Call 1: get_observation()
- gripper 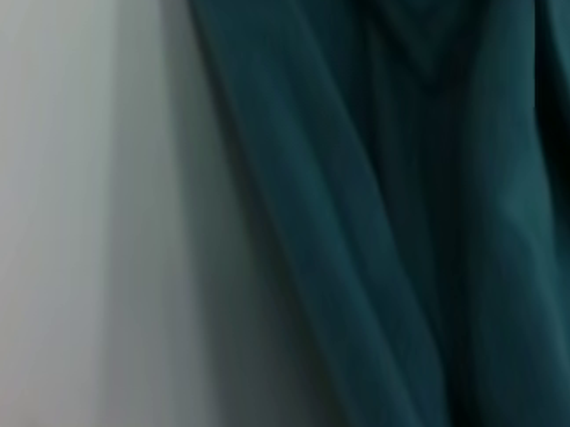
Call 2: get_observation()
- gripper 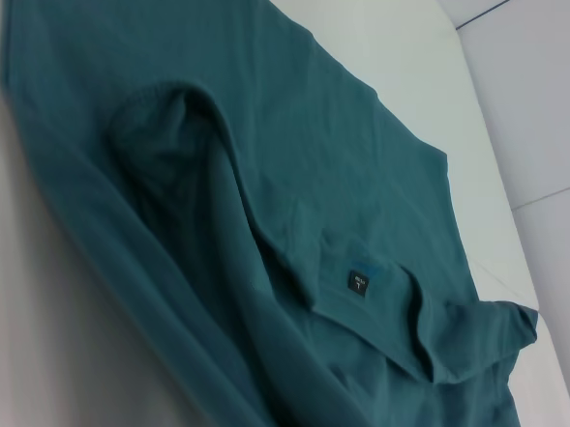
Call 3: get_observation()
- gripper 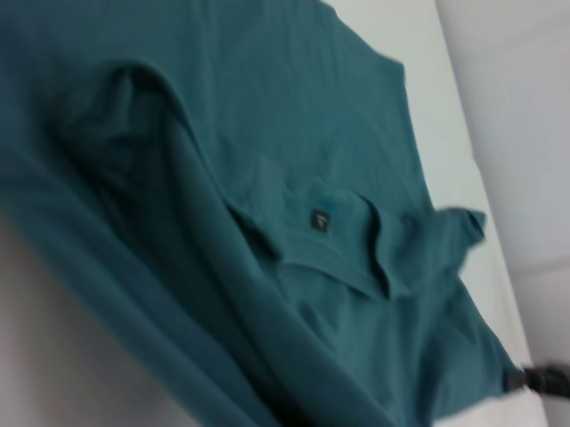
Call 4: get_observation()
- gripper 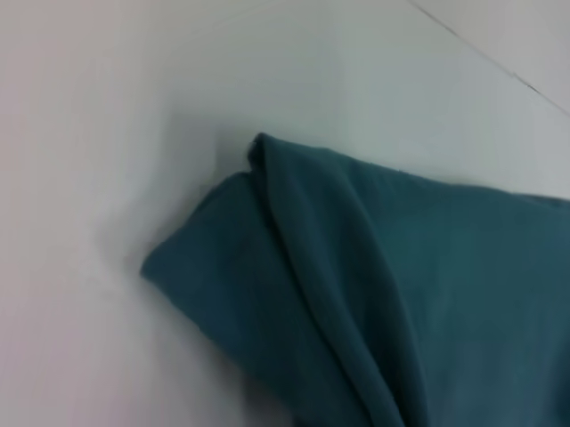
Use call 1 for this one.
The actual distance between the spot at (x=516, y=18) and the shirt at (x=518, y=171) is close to 4.0cm.
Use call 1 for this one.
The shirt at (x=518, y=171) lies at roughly 26.3cm from the camera.
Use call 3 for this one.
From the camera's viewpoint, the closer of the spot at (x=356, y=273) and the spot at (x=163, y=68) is the spot at (x=163, y=68).
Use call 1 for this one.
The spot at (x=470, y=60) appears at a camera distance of 26.7cm.
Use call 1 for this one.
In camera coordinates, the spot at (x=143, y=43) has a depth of 22.6cm.
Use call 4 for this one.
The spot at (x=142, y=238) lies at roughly 19.8cm from the camera.
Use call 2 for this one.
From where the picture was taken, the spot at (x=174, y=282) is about 25.5cm away.
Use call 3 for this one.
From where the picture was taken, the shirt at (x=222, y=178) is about 31.4cm away.
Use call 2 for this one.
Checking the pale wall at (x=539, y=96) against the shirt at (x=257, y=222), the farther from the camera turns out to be the pale wall.
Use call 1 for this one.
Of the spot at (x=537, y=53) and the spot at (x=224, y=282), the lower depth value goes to the spot at (x=224, y=282).
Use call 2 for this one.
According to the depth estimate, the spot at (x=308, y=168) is 41.9cm from the camera.
